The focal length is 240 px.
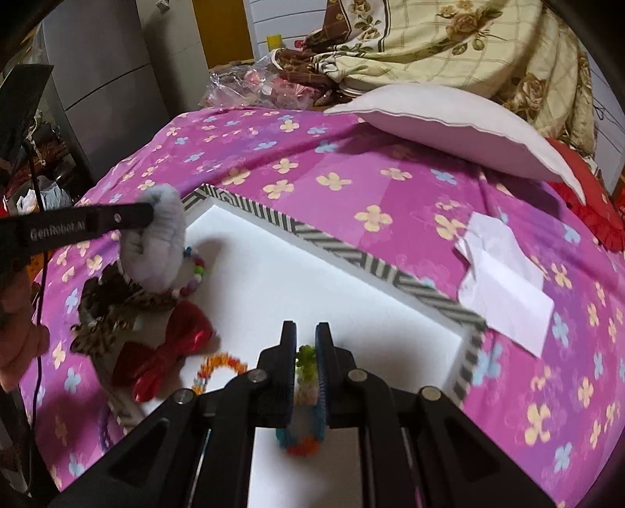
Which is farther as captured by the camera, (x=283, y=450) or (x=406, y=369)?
(x=406, y=369)

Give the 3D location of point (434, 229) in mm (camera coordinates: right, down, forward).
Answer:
(149, -42, 235)

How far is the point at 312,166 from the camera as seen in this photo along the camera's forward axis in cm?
33.0

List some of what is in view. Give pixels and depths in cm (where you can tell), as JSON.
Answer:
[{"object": "folded white paper", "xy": [504, 289], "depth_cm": 15.9}, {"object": "red bow", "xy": [168, 347], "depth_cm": 16.5}, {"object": "beaded bracelet", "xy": [197, 269]}, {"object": "multicoloured band", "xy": [304, 364]}, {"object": "orange beaded ring", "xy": [218, 362]}, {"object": "leopard-print bow", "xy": [109, 316], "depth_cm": 17.0}]

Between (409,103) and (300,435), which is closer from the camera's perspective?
(300,435)

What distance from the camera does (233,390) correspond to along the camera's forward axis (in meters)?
0.06

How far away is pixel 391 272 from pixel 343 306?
0.05 meters

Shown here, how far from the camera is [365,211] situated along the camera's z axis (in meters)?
0.26

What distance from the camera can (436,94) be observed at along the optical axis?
0.24 metres

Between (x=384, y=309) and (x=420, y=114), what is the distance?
250 millimetres

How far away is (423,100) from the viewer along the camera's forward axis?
239mm

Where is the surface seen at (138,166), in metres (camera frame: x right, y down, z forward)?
(-0.410, -0.253, 0.458)

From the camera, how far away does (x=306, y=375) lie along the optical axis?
0.13 meters

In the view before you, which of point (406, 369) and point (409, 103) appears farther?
point (409, 103)

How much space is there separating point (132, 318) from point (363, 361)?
0.23 m

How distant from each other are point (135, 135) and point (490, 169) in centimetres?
145.4

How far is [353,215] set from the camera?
10.22 inches

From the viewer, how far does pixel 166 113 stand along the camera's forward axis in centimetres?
99.6
